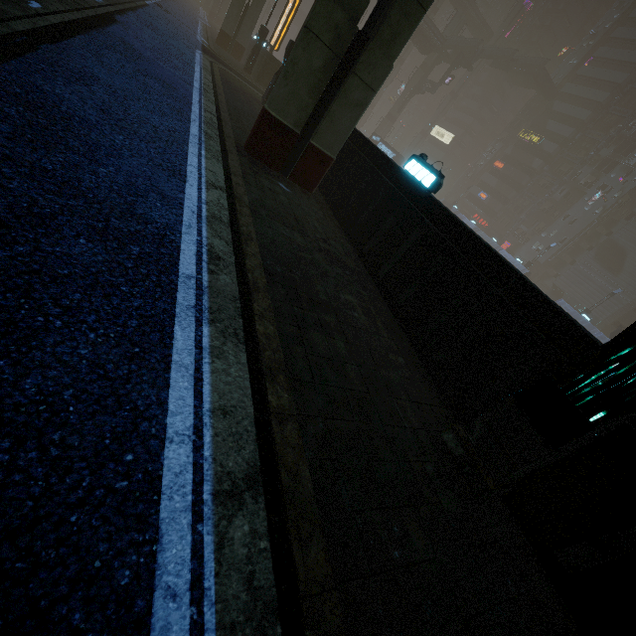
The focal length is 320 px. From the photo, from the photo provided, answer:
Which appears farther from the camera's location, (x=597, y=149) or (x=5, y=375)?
(x=597, y=149)

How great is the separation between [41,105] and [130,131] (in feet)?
3.86

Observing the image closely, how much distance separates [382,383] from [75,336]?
3326mm

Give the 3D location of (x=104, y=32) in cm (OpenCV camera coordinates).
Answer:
(-555, -743, 827)

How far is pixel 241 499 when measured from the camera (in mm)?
2131

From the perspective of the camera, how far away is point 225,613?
1.67 metres

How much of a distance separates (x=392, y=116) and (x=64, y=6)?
63.8m

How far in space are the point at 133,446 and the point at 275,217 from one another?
5076mm

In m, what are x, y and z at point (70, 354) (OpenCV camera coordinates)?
(-1.66, 0.24, 2.12)

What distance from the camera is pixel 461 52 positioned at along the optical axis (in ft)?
165

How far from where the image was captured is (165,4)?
23.7 metres

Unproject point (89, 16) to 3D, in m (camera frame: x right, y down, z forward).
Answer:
(-6.10, -8.07, 8.51)

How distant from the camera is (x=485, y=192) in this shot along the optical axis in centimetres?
6469

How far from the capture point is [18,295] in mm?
2195

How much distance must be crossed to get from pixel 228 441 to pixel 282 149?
312 inches

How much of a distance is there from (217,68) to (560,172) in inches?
2553

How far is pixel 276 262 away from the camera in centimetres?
486

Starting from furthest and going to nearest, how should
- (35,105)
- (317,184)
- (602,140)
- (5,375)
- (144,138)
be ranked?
(602,140), (317,184), (144,138), (35,105), (5,375)

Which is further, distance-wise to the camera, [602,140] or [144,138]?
[602,140]

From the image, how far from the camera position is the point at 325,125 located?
813cm

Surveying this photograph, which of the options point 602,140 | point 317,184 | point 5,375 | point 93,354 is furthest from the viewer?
point 602,140

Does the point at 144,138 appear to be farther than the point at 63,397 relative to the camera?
Yes

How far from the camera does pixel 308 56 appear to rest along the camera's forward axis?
278 inches
